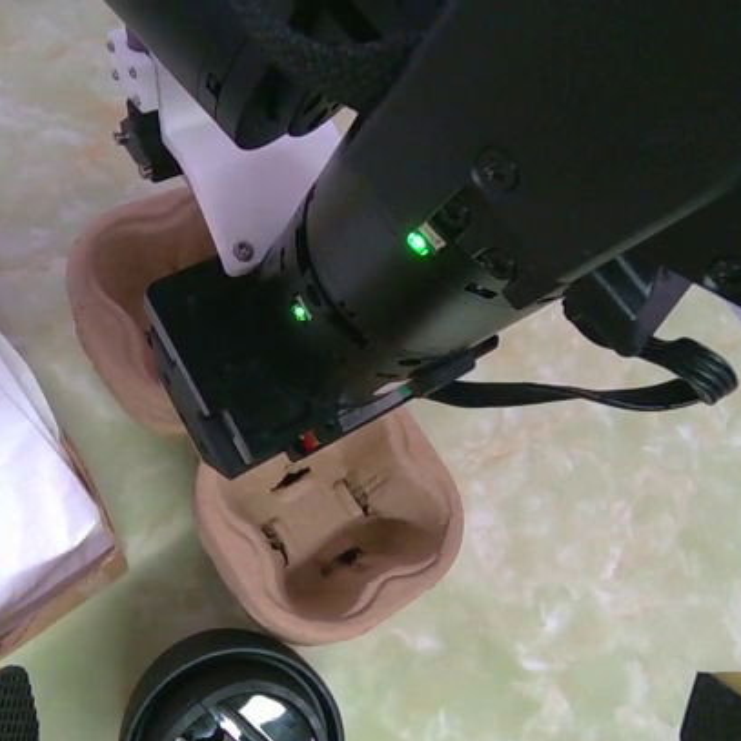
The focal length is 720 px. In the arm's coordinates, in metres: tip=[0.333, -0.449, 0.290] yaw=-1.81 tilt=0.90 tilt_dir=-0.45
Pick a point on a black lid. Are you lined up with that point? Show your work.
Black lid: at (232, 729)
Where the gripper would land, going straight down: (228, 687)
Error right in the picture: about 0.003 m
Error up in the picture: about -0.015 m
Picture right, in the arm's axes = (cos(yaw), sin(yaw)) = (cos(-1.81), sin(-1.81)) = (-0.237, -0.972)
Picture up, in the arm's axes = (-sin(yaw), cos(yaw)) = (0.972, -0.237)
Move = error right * picture right + error up * picture up = 0.003 * (-0.237, -0.972) + (-0.015) * (0.972, -0.237) = (-0.015, 0.001) m
Goal = tip + move = (0.333, -0.449) + (-0.015, 0.001) = (0.318, -0.448) m
Length of the move = sqrt((-0.015)^2 + 0.001^2) = 0.015 m
Lined up (within 0.02 m)? 0.015 < 0.02, so yes
